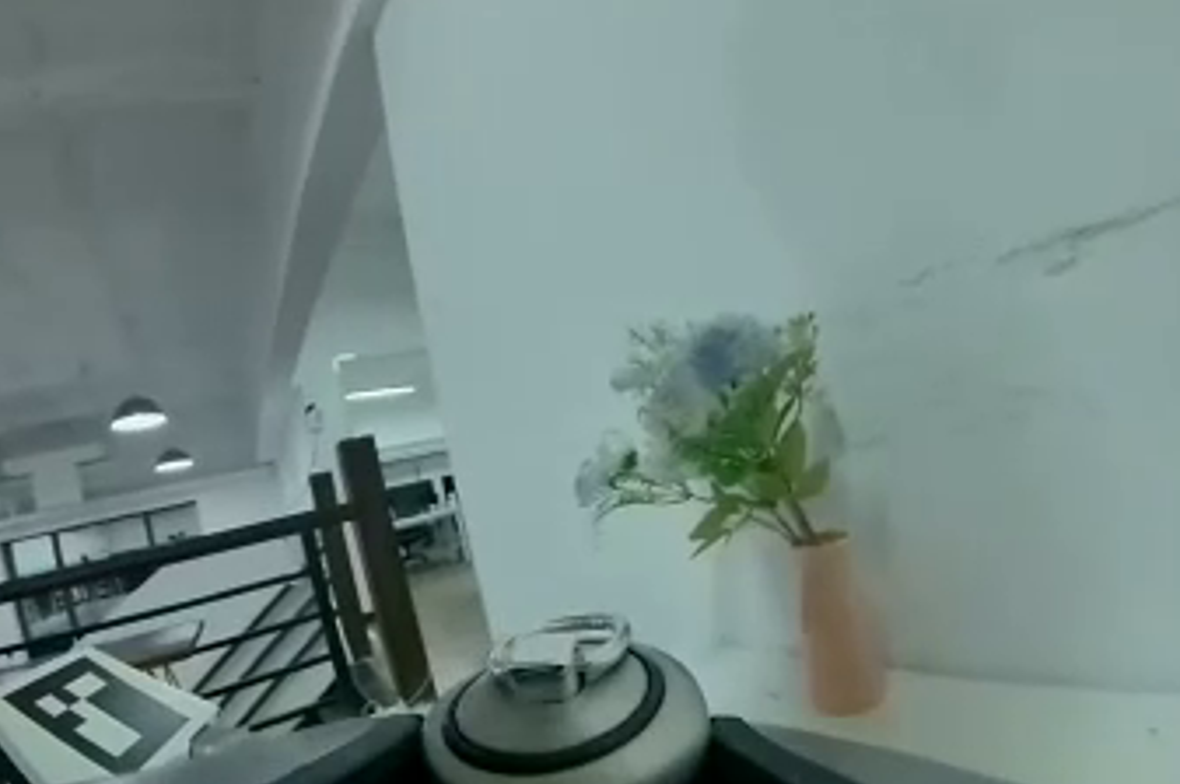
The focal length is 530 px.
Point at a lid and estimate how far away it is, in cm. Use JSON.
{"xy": [561, 691], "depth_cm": 8.3}
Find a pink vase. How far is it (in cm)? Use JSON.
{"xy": [849, 680], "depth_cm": 34.1}
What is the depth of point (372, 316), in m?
4.56
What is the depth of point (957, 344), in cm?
30.3
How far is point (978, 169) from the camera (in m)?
0.26
